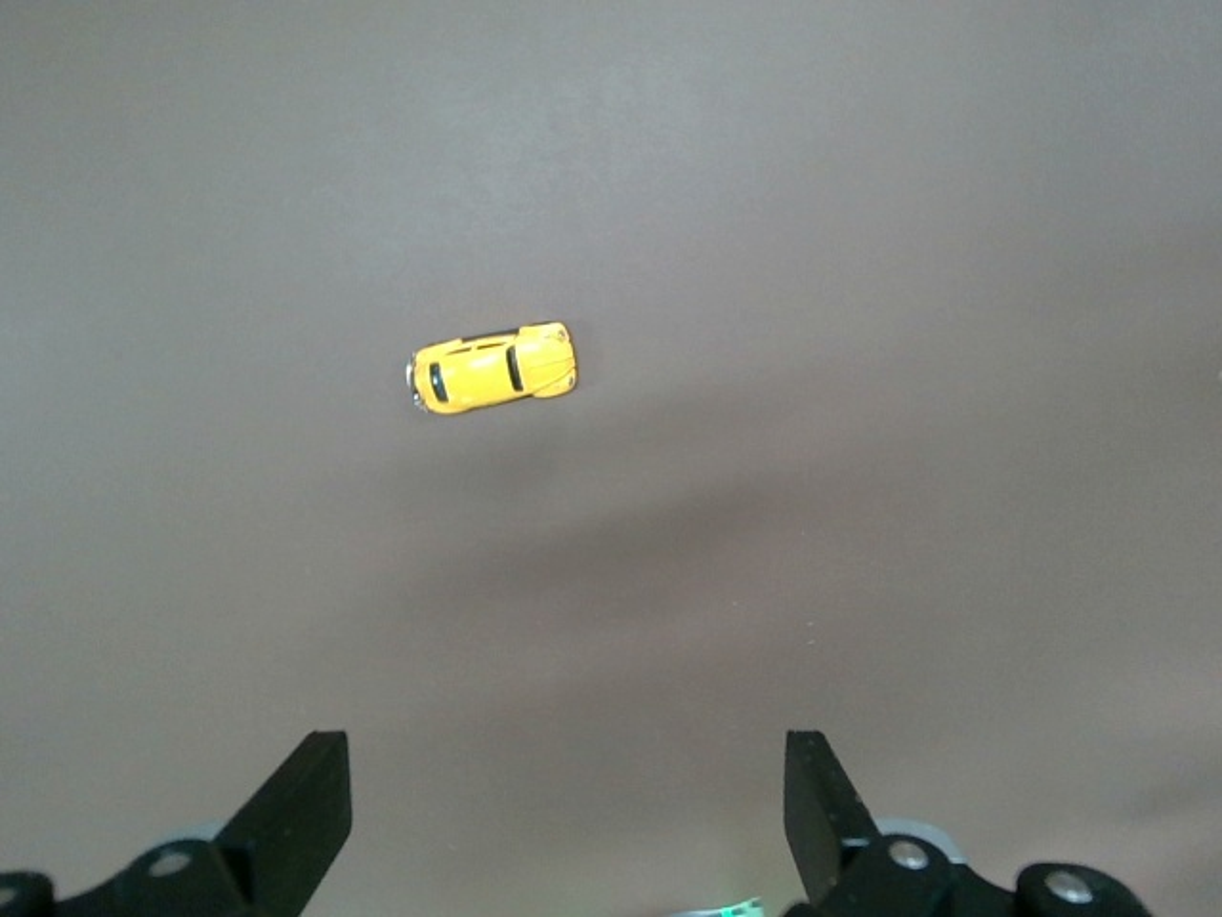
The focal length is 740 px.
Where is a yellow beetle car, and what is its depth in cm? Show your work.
Location: (464, 373)
Endpoints: (409, 383), (573, 355)
Size in pixels = √((573 − 409)² + (383 − 355)²) = 166 px
True size ≈ 10.8 cm
Depth = focal length × true size / size in pixels = 740 × 10.8 / 166 = 48.1 cm
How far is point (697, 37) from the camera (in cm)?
44.9
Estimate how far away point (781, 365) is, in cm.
50.7
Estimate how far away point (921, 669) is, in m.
0.57
